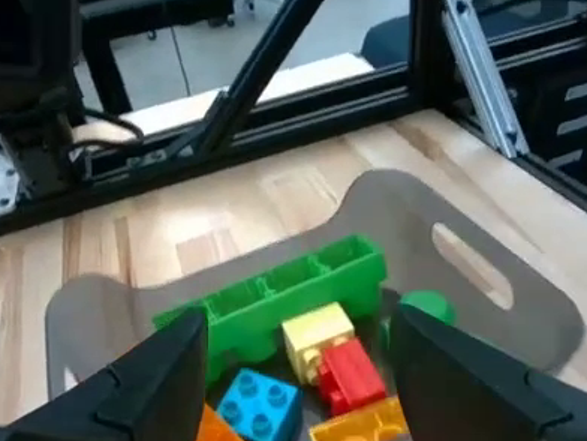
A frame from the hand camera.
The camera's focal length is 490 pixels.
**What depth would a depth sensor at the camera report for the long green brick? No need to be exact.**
Roughly 26 cm.

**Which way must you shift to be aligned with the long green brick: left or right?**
Right.

